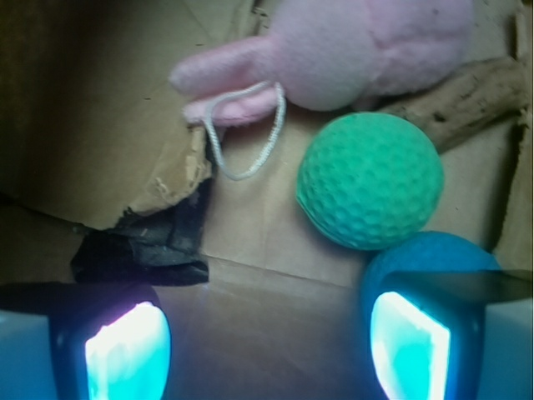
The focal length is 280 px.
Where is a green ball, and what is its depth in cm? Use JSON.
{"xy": [370, 182], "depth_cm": 6.8}
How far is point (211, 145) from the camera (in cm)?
8.6
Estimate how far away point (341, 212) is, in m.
0.071
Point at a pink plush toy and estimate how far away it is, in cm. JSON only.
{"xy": [350, 47], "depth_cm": 6.9}
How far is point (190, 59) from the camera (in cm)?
7.4
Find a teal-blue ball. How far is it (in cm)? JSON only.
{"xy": [425, 258], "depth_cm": 7.5}
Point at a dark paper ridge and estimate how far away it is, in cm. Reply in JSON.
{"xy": [171, 237], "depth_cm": 9.4}
